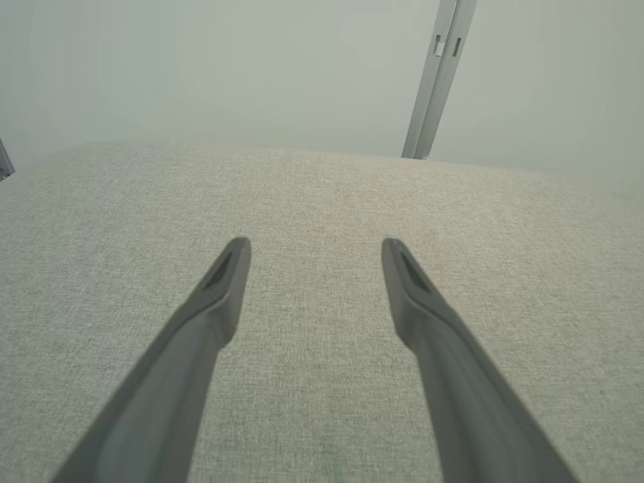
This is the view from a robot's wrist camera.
Farther one, the spot at pixel [182, 329] or the spot at pixel [541, 351]?
The spot at pixel [541, 351].
distance camera the spot at pixel [139, 221]
10.8 inches.
What is the distance between the camera and the spot at pixel [575, 21]?
25.3 inches.
So how far away from us is the spot at pixel [203, 448] in this picture?
6.1 inches.
